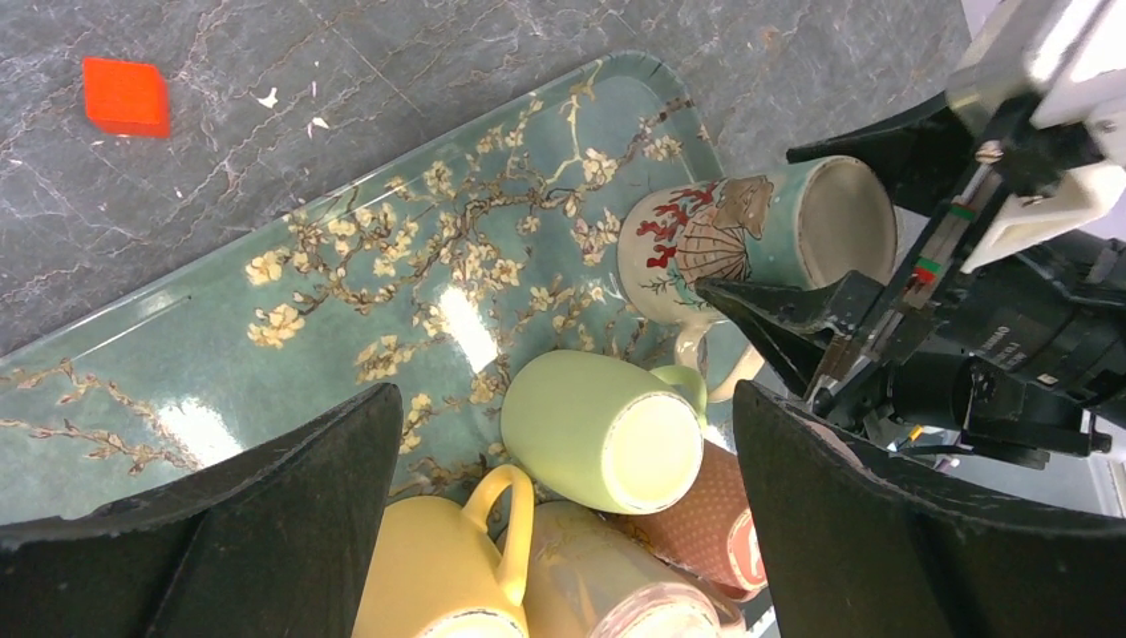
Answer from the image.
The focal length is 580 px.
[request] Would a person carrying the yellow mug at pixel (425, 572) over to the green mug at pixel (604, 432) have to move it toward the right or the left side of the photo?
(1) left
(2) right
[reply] (2)
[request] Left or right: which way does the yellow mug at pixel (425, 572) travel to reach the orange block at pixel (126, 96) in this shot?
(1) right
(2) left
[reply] (2)
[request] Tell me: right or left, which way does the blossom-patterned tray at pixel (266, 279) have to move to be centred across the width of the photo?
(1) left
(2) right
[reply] (2)
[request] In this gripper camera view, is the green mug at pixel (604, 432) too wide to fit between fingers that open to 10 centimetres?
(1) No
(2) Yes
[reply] (1)
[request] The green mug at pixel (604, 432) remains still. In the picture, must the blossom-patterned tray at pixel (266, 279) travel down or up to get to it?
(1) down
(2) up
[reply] (1)
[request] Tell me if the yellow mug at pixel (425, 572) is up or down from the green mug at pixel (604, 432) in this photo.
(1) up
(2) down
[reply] (2)
